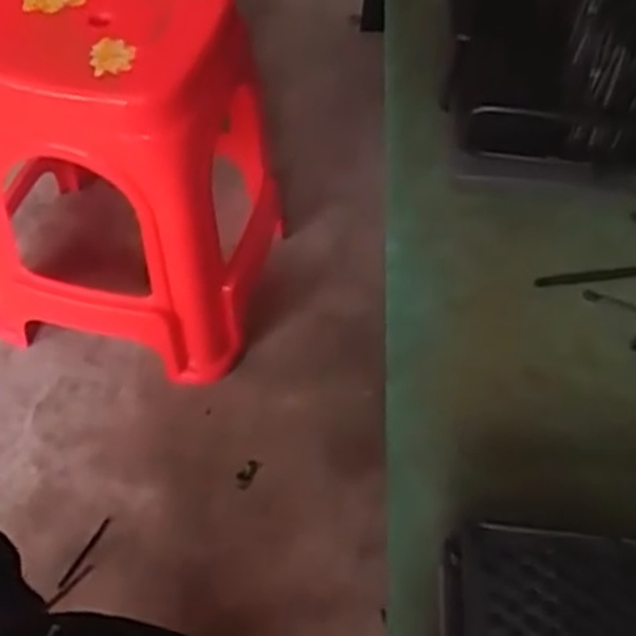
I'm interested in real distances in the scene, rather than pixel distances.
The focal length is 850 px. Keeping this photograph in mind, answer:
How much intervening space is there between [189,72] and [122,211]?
56.0 centimetres

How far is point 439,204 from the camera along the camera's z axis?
65.8 centimetres

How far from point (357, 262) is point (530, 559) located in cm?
103.2

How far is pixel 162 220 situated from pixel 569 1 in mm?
590

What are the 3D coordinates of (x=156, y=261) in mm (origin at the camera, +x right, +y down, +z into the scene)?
(-217, -76, 1129)

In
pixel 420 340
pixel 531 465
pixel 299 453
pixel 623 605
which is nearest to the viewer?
pixel 623 605

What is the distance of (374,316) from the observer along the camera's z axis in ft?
4.41

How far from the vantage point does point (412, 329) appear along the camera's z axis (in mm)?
587

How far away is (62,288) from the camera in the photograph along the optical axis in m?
1.17

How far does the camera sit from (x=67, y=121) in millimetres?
973

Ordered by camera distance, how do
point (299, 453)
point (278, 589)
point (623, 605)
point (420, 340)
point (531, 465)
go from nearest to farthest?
point (623, 605)
point (531, 465)
point (420, 340)
point (278, 589)
point (299, 453)

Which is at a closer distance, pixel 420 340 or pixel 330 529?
pixel 420 340

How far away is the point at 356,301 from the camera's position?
1378 mm

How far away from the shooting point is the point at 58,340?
4.311 ft

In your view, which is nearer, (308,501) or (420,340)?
(420,340)

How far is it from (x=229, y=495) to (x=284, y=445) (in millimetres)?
110

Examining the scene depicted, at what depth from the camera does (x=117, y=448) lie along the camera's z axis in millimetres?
1194

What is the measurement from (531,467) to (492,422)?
0.04 metres

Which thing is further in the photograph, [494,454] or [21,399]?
[21,399]

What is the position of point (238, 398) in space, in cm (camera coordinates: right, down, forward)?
(-11.8, 11.9, 126.1)

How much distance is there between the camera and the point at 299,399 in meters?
1.27

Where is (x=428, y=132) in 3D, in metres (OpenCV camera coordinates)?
(0.088, -0.148, 0.677)

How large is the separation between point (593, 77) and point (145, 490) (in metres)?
0.82
